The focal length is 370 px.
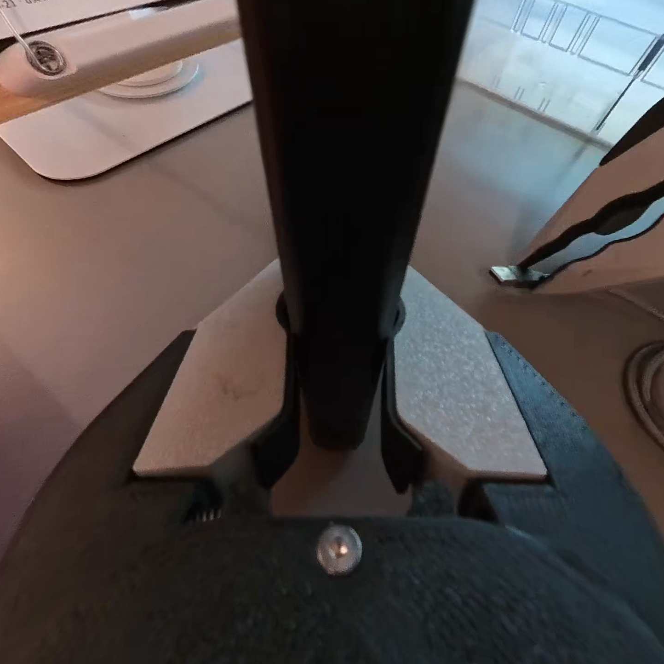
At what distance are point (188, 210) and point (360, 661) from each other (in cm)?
23.3

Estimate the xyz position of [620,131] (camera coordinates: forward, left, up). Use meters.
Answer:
(0.273, -0.231, 0.162)

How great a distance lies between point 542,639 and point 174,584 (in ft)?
0.145

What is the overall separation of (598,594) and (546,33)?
349mm

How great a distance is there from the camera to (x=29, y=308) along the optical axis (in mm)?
191

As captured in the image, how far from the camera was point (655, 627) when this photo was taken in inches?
1.96

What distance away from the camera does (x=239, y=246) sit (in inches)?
8.55

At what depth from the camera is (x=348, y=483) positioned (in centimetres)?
16.5

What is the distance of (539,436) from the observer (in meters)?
0.070

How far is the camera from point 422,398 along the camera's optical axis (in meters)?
0.077

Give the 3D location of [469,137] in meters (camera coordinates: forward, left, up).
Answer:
(0.277, -0.110, 0.158)

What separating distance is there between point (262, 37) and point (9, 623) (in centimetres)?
7.8

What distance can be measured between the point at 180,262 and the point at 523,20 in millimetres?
306

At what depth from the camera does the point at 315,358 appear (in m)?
0.096

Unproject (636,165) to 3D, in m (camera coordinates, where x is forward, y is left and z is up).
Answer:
(0.168, -0.149, 0.083)

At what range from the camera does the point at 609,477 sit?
0.064 meters

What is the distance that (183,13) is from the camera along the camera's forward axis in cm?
15.7
